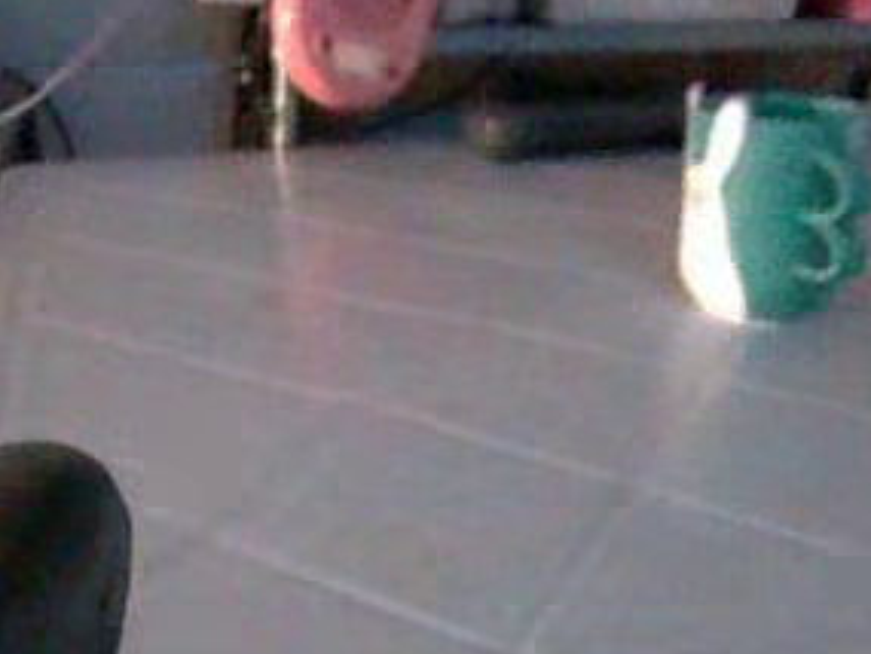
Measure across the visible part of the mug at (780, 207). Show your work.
Real span ≈ 7.7 cm
Opposite edges: (685, 201), (868, 213)
Span in the image = √((868 - 685)² + (213 - 201)²) = 183 px
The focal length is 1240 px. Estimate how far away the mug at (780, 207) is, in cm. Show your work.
Depth = focal length · real span / span in the image = 1240 · 7.7 / 183 = 52.2 cm
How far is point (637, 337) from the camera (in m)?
0.539
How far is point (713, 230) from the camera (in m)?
0.541
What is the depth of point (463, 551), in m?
0.368
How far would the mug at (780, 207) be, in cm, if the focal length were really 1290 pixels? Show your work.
Depth = focal length · real span / span in the image = 1290 · 7.7 / 183 = 54.3 cm
